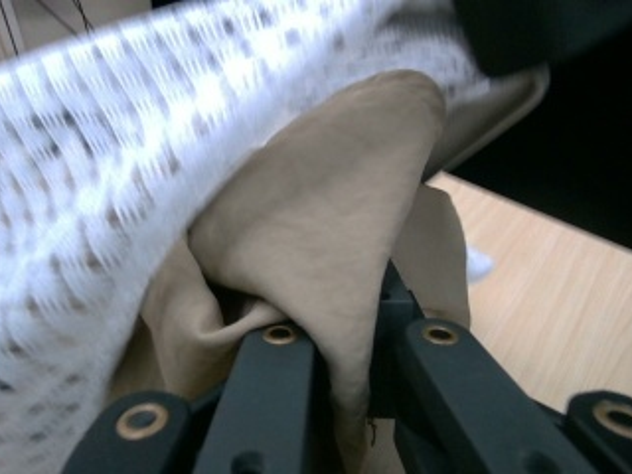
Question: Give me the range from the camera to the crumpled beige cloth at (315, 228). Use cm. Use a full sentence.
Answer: From where the picture was taken, the crumpled beige cloth at (315, 228) is about 7.8 cm away.

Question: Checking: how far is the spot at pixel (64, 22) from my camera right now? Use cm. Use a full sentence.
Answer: The spot at pixel (64, 22) is at a depth of 126.8 cm.

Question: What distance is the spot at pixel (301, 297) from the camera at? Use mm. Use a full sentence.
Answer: The spot at pixel (301, 297) appears at a camera distance of 75 mm.

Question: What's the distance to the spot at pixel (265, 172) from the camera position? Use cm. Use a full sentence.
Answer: In this image, the depth of the spot at pixel (265, 172) is roughly 8.1 cm.

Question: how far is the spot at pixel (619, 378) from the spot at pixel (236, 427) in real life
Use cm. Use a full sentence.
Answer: The Euclidean distance from the spot at pixel (236, 427) to the spot at pixel (619, 378) measures 31.8 cm.

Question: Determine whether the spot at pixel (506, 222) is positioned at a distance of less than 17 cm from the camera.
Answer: no

